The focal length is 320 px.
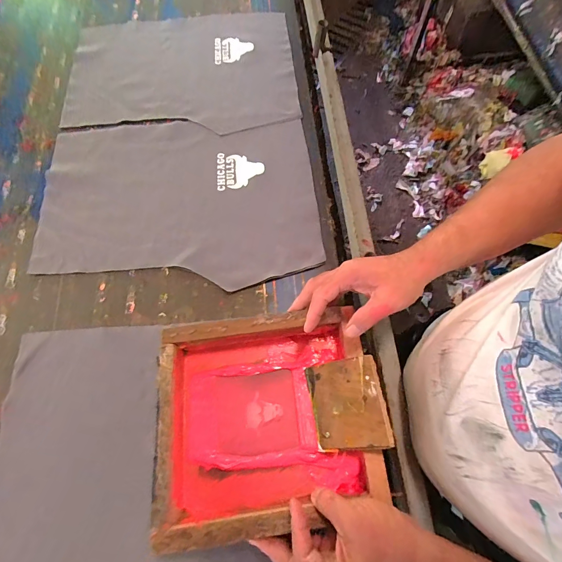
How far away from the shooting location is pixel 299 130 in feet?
1.975

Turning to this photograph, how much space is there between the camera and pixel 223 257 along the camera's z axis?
0.521m

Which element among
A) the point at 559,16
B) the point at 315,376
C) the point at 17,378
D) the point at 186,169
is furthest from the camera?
the point at 559,16

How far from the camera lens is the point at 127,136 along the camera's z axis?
61.2cm

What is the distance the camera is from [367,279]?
0.363 meters

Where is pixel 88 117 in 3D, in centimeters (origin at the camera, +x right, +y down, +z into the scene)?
(-38.0, -32.3, 63.2)

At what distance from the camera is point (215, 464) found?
400 mm

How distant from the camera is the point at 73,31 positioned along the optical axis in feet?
2.378

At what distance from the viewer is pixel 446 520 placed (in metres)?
0.374

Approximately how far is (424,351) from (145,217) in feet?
1.530

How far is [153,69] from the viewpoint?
663mm

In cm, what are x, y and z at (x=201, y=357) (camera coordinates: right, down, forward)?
(-11.3, 10.8, 45.2)

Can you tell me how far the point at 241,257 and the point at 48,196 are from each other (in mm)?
351

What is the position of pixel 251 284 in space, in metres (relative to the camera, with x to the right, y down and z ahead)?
(-0.046, 0.006, 0.494)

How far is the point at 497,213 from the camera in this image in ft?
1.168

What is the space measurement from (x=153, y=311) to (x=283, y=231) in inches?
9.72

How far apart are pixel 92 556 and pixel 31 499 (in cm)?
10.9

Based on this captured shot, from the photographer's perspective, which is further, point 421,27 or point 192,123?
point 421,27

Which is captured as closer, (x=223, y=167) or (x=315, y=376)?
(x=315, y=376)

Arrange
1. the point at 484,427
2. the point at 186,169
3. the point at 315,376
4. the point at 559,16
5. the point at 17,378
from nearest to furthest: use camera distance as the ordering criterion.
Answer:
the point at 484,427 < the point at 315,376 < the point at 17,378 < the point at 186,169 < the point at 559,16

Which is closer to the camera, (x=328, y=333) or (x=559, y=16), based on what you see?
(x=328, y=333)

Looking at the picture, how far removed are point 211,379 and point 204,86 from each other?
0.558 metres

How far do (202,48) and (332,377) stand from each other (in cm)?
71.8
